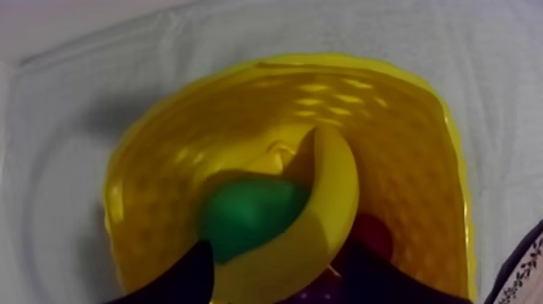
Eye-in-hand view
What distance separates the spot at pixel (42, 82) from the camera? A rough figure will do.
11 inches

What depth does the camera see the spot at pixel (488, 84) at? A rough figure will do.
10 inches

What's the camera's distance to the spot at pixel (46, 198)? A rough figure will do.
11 inches

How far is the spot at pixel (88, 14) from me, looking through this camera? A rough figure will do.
10 inches

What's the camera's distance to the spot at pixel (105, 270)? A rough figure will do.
11 inches

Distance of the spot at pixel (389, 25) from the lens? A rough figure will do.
11 inches

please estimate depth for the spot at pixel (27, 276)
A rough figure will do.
11 inches

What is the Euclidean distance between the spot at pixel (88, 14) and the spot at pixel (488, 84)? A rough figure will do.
16 inches

